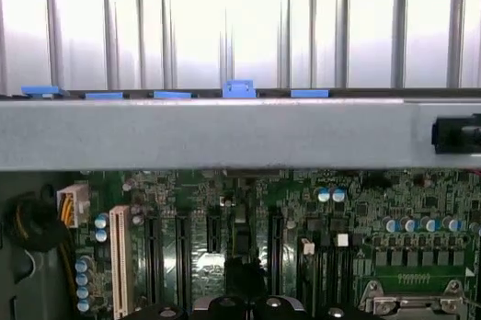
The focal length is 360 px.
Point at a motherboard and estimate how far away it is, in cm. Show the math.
Location: (385, 243)
Endpoints: (74, 234), (478, 261)
Apparent size = sqrt((478 - 74)^2 + (261 - 234)^2) = 405 px
True size ≈ 27.4 cm
Distance from the camera = focal length * true size / apparent size = 360 * 27.4 / 405 = 24.4 cm
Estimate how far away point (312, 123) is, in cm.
8.6
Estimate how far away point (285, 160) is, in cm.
8.7
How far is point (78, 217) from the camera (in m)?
0.221
